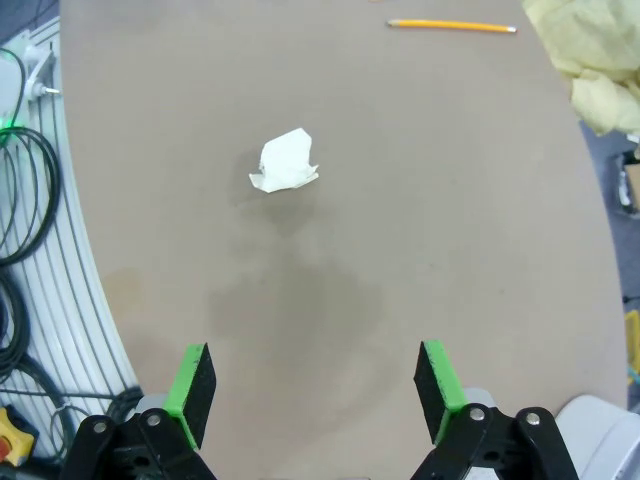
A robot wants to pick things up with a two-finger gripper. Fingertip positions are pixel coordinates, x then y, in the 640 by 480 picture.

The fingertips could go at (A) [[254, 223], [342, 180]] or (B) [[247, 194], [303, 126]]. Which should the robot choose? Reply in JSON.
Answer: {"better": "B", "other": "slips"}

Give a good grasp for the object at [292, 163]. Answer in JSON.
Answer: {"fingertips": [[268, 136], [299, 201]]}

